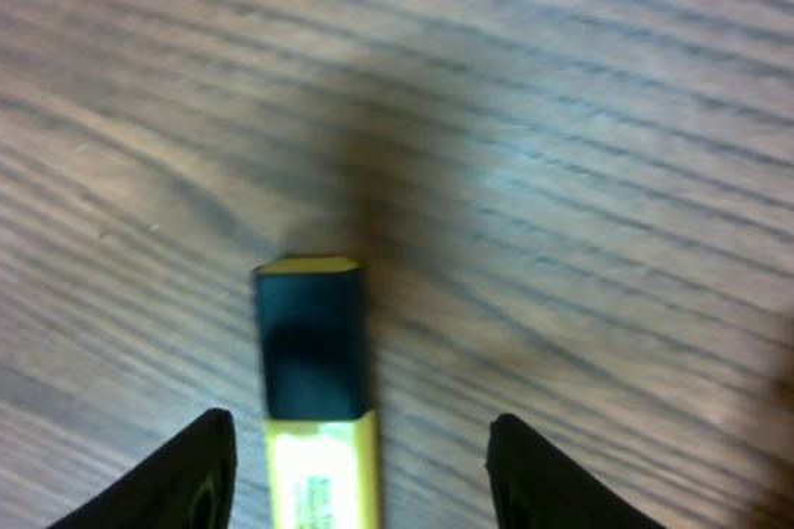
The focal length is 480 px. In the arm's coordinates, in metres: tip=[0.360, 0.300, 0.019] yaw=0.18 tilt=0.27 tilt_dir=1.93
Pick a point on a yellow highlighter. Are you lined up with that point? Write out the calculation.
Yellow highlighter: at (309, 287)
Spot straight below the gripper: (368, 410)
Offset right in the picture ≈ -0.013 m
Offset up in the picture ≈ 0.029 m
Picture right, in the arm's axes = (cos(yaw), sin(yaw)) = (cos(0.18), sin(0.18)) = (0.984, 0.179)
Picture up, in the arm's axes = (-sin(yaw), cos(yaw)) = (-0.179, 0.984)
Move = offset right × picture right + offset up × picture up = -0.013 × (0.984, 0.179) + 0.029 × (-0.179, 0.984) = (-0.018, 0.026) m
New position = tip + move = (0.360, 0.300) + (-0.018, 0.026) = (0.342, 0.326) m
Length of the move = √((-0.018)² + 0.026²) = 0.032 m
Lined up (within 0.02 m)? 0.032 ≥ 0.02, so no
